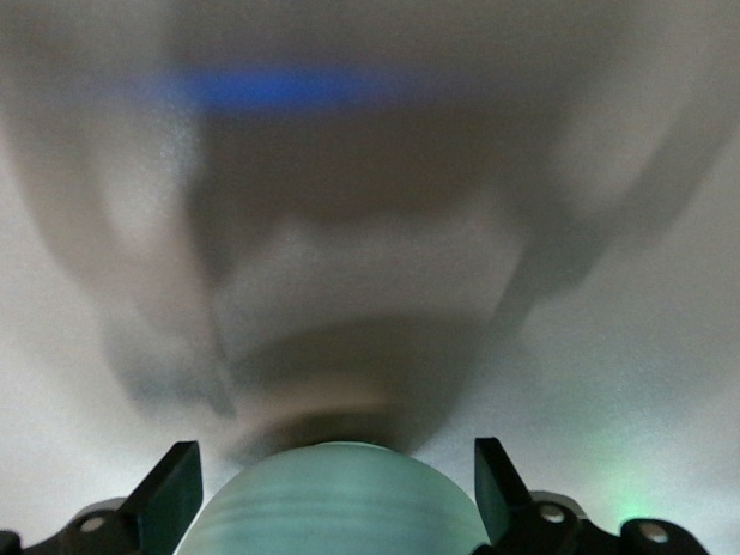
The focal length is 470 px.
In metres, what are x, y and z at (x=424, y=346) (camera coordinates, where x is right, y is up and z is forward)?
(0.019, -0.024, 0.159)

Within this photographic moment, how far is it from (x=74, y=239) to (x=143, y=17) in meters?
0.061

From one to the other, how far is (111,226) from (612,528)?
0.376 metres

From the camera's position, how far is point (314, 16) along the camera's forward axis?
0.275 feet

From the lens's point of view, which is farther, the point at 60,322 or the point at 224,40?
the point at 60,322

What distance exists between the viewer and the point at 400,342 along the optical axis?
15.7 centimetres

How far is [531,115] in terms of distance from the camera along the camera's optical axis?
0.101 m

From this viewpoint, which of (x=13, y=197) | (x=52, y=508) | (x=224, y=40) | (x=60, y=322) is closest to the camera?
(x=224, y=40)

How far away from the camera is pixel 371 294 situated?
13.8 cm

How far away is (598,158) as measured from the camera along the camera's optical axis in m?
0.110

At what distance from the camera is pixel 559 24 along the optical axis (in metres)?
0.088

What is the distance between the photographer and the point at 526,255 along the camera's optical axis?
13.2 centimetres

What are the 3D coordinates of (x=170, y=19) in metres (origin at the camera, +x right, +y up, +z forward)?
(-0.036, 0.046, 0.082)

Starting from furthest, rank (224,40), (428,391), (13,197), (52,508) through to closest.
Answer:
(52,508) > (428,391) > (13,197) > (224,40)

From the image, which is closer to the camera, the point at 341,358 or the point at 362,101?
the point at 362,101

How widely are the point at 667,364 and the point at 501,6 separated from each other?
158mm

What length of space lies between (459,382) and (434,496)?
0.141 feet

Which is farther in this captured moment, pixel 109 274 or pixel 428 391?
pixel 428 391

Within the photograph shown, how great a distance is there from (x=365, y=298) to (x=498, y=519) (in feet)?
0.229

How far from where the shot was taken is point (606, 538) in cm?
10.2

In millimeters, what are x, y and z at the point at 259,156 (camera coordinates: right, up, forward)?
(-25, 27, 103)

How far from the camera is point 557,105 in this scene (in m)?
0.100
